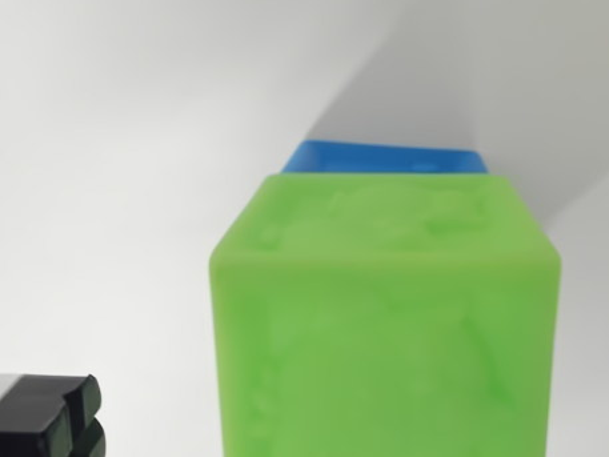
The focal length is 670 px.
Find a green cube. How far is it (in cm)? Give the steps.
Position in the image: (387, 303)
Edges: (217, 355), (551, 355)
Span in pixels = 551 − 217 = 334 px
Real span ≈ 5.4 cm
Depth = focal length × real span ÷ span in pixels = 670 × 5.4 ÷ 334 = 10.8 cm
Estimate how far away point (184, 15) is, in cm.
19.0
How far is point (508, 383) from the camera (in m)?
0.110
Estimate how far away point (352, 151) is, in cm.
19.6
